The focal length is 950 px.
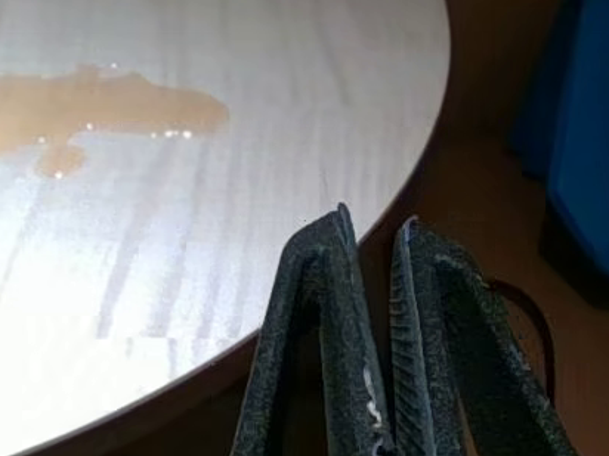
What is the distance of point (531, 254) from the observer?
2.624 ft

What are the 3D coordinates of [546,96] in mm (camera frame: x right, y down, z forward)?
(201, -109, 808)

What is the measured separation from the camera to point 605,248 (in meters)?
0.705

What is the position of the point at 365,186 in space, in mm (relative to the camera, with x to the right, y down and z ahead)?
(23, -15, 369)

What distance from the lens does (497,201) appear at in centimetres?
84.7

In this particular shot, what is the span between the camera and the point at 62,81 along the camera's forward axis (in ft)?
1.367

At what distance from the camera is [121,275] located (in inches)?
13.19

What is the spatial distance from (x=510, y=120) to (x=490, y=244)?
0.201 metres

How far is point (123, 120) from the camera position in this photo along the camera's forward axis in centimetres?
39.9

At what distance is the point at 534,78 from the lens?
0.835 metres

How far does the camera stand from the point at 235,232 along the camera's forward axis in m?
0.350

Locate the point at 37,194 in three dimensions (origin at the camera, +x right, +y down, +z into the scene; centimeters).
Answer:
(-10.2, -1.2, 36.4)

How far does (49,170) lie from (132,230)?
4.9cm

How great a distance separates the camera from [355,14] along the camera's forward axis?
46.4 centimetres
